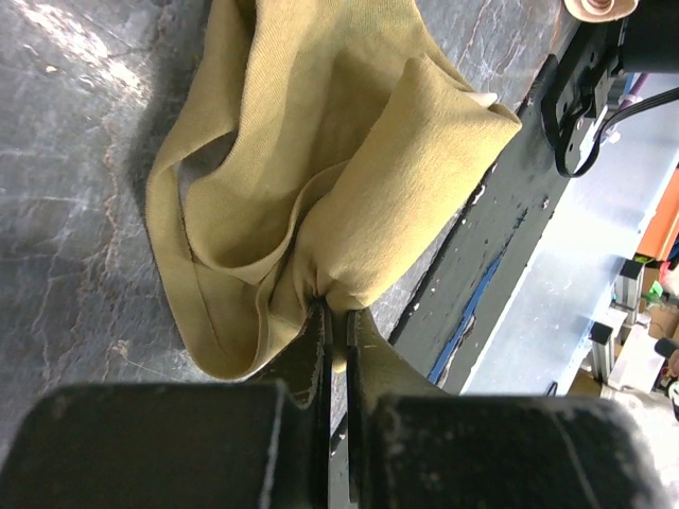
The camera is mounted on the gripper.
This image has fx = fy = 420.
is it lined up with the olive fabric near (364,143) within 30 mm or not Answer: No
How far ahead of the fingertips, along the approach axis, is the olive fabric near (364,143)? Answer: 0.5 in
